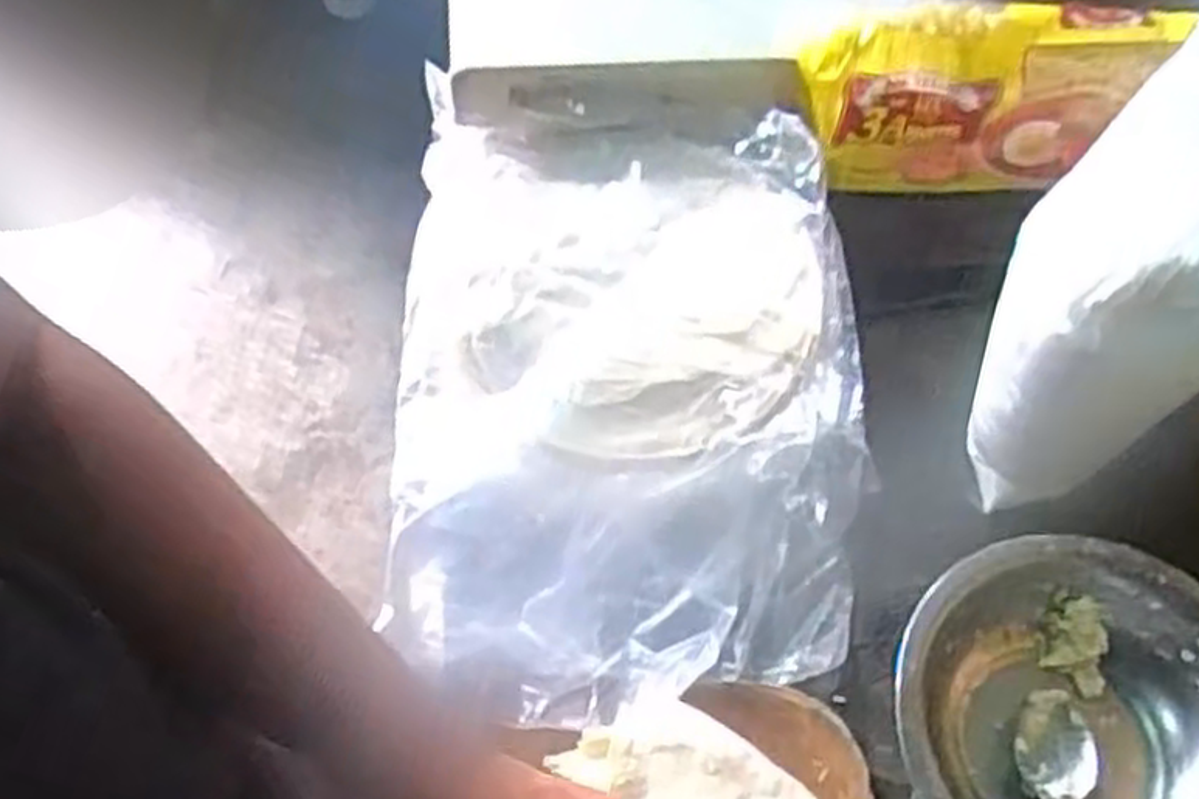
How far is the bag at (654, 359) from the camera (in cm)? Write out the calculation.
Endpoints: (603, 120), (603, 720)
Physical size: about 33.0 cm
Size in pixels = 720 - 120 = 600 px
Focal length: about 1120 px
Depth = focal length * physical size / size in pixels = 1120 * 33.0 / 600 = 61.6 cm
